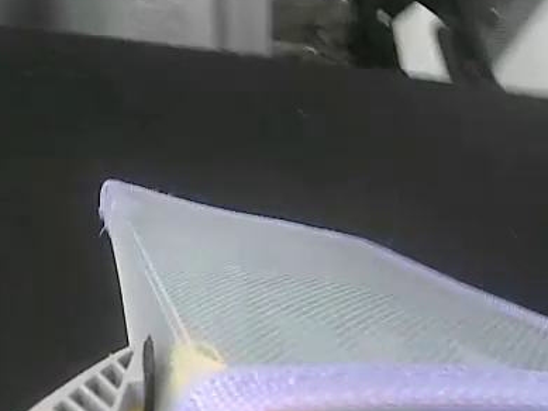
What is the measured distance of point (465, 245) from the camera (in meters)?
0.346

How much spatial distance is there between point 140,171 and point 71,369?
105mm

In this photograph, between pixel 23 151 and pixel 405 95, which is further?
pixel 405 95

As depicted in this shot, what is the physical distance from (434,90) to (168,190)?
0.175m

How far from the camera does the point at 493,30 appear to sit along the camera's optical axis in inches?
48.64

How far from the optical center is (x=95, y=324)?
0.277 meters

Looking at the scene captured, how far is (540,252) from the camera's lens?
0.356m

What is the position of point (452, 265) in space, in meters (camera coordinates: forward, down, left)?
(0.338, 0.031, -0.092)

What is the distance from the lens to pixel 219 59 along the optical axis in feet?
1.205

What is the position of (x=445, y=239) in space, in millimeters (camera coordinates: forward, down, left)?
(345, 18, -90)

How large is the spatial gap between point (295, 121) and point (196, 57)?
67 mm

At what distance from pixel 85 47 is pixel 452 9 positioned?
3.609 ft

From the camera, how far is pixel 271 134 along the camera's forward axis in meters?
0.351

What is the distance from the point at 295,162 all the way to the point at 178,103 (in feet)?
0.232

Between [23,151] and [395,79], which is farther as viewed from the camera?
[395,79]

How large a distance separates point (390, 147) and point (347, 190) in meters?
0.041

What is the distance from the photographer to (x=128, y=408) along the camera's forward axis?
10.8 centimetres

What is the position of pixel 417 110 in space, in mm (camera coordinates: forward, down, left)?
(383, -55, -83)

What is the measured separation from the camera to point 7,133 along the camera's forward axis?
0.312 meters

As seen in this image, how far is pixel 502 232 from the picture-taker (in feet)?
1.168
